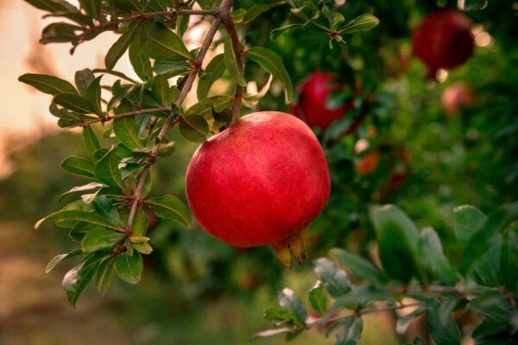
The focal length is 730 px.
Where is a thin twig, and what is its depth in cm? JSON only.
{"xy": [239, 57], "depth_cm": 47.7}
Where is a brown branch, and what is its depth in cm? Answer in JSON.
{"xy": [141, 17], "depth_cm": 44.0}
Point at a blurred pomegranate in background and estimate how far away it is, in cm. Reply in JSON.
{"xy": [318, 102], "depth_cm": 75.8}
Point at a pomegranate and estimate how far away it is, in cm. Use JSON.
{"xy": [260, 182], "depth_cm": 45.8}
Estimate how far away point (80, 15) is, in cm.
40.6
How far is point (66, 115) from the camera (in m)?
0.467
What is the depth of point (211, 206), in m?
0.471
